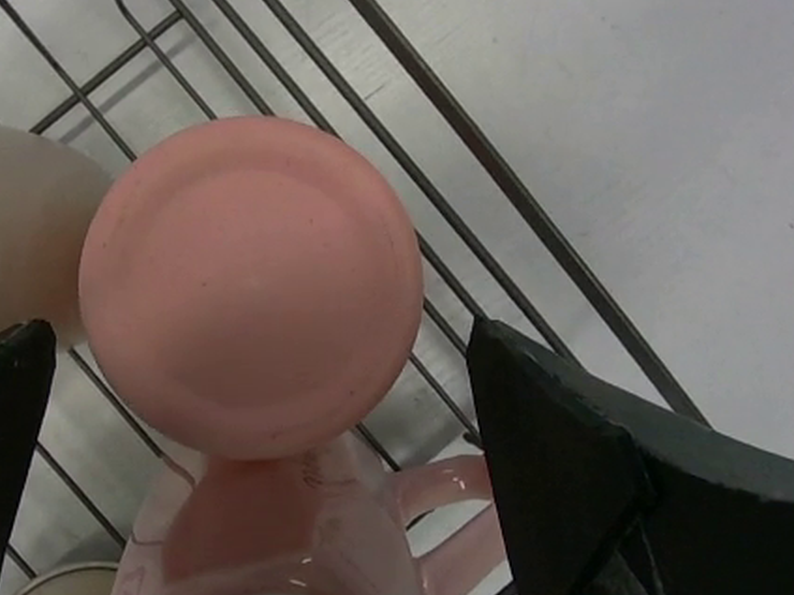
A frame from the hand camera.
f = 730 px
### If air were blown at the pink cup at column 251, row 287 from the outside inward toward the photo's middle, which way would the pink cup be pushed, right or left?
right

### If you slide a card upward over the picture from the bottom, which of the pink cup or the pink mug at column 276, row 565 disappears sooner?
the pink mug

